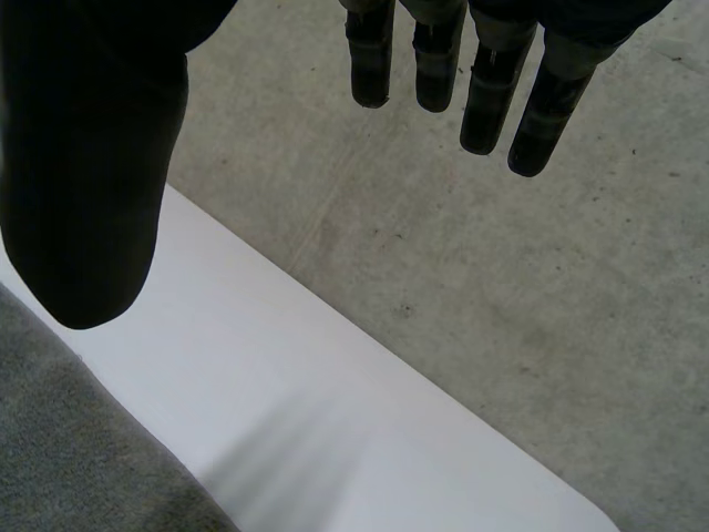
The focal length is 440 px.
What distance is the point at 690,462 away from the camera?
0.607 m

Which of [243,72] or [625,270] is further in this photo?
[243,72]

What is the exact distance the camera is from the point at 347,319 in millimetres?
737

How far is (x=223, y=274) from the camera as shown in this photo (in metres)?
0.635

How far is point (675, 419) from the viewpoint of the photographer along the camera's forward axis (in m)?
0.607

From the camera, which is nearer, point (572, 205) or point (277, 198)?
point (572, 205)

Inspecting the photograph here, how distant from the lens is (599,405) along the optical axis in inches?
25.07

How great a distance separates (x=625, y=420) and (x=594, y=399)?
0.050 metres

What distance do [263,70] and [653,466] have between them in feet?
2.840

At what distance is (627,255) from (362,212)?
391mm

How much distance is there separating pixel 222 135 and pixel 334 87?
22.9 cm

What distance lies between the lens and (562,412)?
25.78 inches

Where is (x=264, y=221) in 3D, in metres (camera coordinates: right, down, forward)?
(-0.155, -0.074, 0.785)

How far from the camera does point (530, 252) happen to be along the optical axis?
64.4 centimetres

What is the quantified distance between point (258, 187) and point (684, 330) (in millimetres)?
687

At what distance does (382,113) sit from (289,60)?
0.621 ft

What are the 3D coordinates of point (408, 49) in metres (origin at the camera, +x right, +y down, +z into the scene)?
(0.089, -0.327, 0.667)

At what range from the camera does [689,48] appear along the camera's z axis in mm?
554

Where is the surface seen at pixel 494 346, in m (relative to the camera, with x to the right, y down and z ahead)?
(0.224, 0.131, 0.678)

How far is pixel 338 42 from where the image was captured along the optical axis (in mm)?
700
